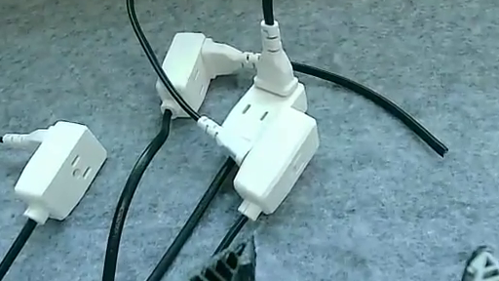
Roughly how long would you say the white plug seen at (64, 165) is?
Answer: About 55 millimeters
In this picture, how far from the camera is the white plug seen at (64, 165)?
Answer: About 227 millimeters
